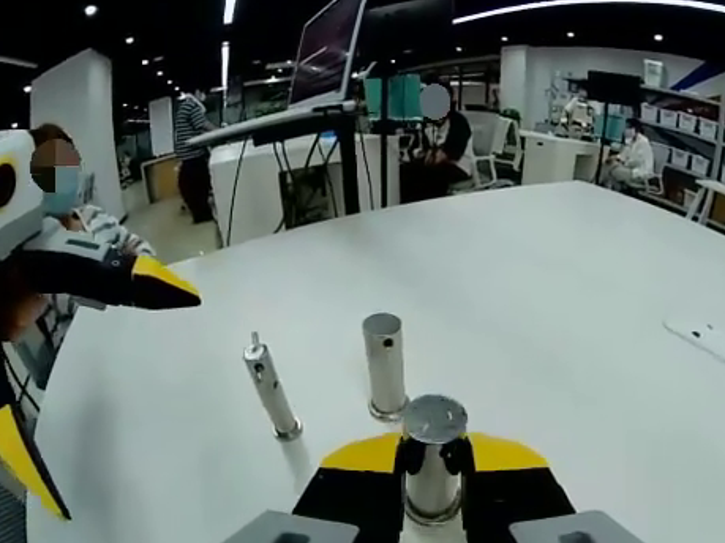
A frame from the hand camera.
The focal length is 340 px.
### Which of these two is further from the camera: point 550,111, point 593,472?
point 550,111

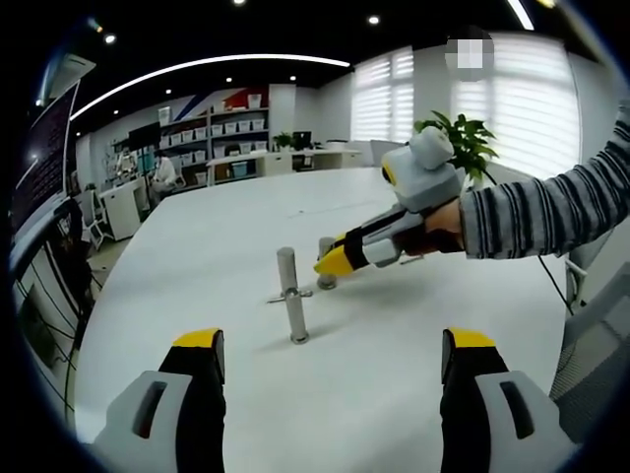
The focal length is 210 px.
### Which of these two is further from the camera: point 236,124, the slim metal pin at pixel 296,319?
point 236,124

